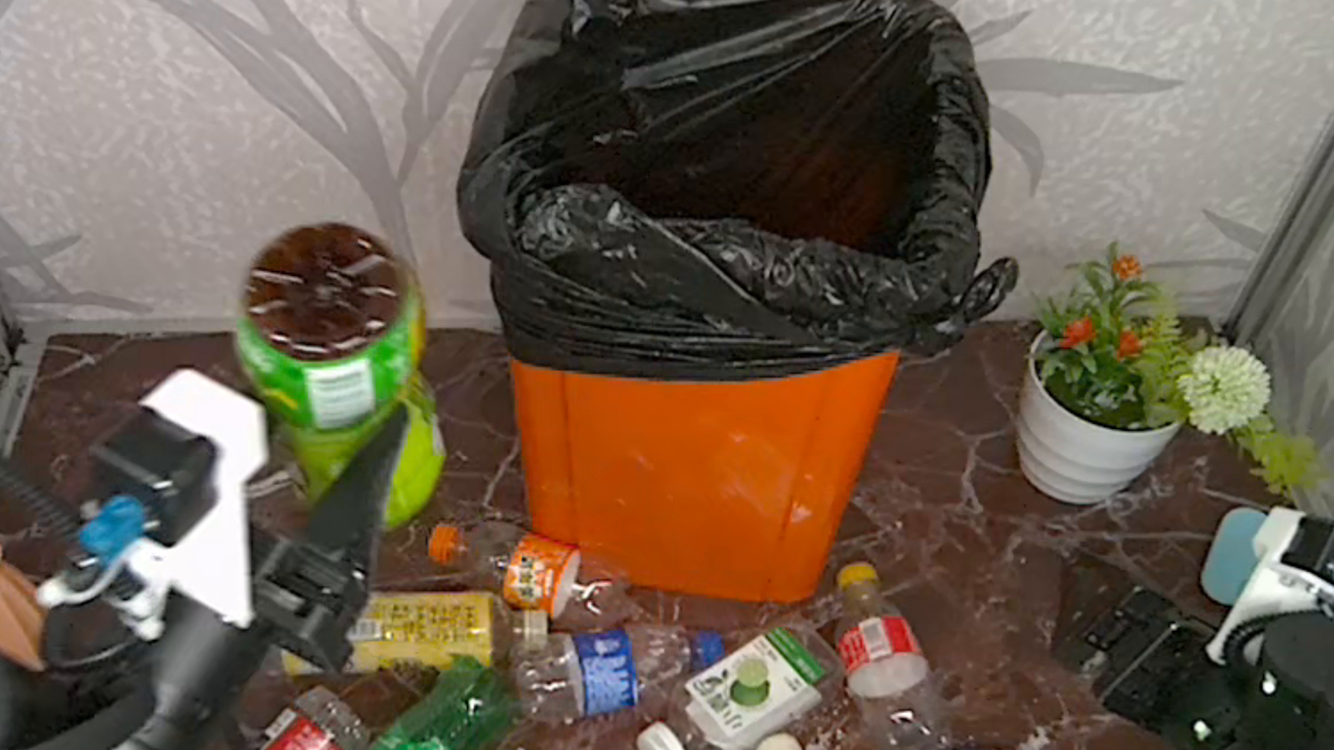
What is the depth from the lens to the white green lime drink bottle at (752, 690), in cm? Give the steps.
Edges: (689, 732), (815, 648)
Actual size ≈ 11.4 cm
Apparent size = √((815 - 689)² + (732 - 648)²) = 151 px
Focal length ≈ 1310 px
Distance = focal length · actual size / apparent size = 1310 · 11.4 / 151 = 98.9 cm
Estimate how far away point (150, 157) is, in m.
1.130
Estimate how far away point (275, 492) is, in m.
0.537
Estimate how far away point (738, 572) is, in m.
1.024
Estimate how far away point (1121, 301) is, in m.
1.021
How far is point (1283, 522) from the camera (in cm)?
68.9
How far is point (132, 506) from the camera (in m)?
0.394
